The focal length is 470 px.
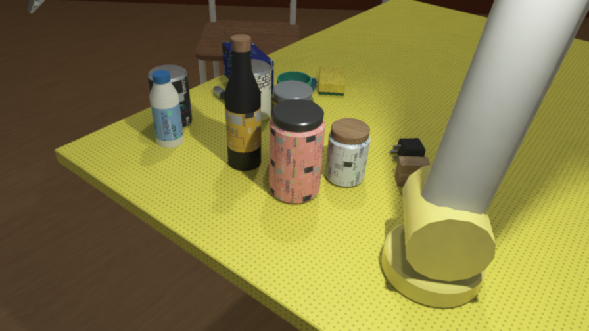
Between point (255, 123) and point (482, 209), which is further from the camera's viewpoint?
point (255, 123)

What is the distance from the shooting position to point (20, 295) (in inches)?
58.67

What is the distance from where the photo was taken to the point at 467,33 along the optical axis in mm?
1434

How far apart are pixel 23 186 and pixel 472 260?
189.3 centimetres

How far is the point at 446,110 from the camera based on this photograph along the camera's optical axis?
1.04 meters

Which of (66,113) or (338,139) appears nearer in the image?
(338,139)

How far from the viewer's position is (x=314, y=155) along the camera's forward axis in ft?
2.34

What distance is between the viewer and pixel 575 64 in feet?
4.18

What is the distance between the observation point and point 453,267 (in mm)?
575

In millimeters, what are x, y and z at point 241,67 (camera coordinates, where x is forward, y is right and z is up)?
(730, -82, 152)

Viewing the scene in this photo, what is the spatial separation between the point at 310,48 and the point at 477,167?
2.845 ft

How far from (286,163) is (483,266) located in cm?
30.6

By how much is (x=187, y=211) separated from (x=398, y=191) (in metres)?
0.35

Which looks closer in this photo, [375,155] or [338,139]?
[338,139]

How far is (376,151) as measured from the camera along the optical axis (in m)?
0.90

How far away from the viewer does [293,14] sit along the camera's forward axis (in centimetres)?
222.6

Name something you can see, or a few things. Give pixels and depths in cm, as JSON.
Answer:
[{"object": "jar", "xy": [347, 152], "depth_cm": 75.4}, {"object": "bottle", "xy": [242, 109], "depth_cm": 75.7}, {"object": "plug", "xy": [408, 148], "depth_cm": 84.9}]

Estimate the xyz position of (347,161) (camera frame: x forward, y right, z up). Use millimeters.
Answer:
(765, 86, 7)
